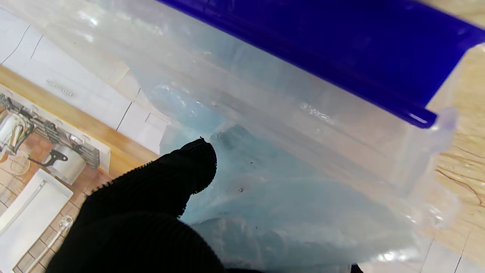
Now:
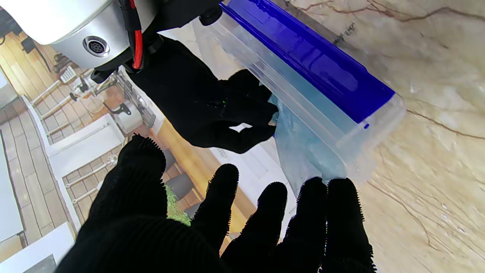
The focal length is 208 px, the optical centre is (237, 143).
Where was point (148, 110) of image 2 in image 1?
[87, 147]
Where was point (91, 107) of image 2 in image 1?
[16, 170]
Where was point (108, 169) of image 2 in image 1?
[65, 235]
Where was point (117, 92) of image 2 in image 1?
[40, 140]
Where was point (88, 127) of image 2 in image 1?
[22, 194]
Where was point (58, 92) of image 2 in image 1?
out of view
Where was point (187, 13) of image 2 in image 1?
out of view
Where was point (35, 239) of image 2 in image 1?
out of view
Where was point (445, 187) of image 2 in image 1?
out of view
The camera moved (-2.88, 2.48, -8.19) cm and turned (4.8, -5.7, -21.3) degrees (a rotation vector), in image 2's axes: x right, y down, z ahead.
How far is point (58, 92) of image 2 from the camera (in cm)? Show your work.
In image 1: out of view, so can't triangulate
Depth by eye ~ 58.7 cm
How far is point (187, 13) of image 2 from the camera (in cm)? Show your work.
In image 1: out of view, so can't triangulate
Depth by eye ~ 13.1 cm
